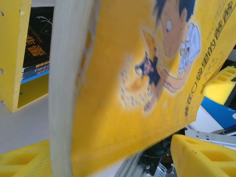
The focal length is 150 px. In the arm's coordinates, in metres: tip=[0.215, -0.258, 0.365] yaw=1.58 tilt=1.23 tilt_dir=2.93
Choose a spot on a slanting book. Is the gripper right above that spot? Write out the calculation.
Slanting book: pixel (121, 103)
Where the gripper would land: (120, 142)
Offset right in the image: about -0.016 m
Offset up in the image: about 0.008 m
Image right, in the arm's axes = (cos(yaw), sin(yaw)) = (cos(1.58), sin(1.58)) = (-0.009, 1.000)
Image up, in the arm's axes = (-sin(yaw), cos(yaw)) = (-1.000, -0.009)
Move = offset right * image right + offset up * image up = -0.016 * (-0.009, 1.000) + 0.008 * (-1.000, -0.009) = (-0.008, -0.016) m
Goal = tip + move = (0.215, -0.258) + (-0.008, -0.016) = (0.207, -0.274) m
Length of the move = sqrt((-0.008)^2 + (-0.016)^2) = 0.018 m
Lined up (within 0.02 m)? 0.018 < 0.02, so yes
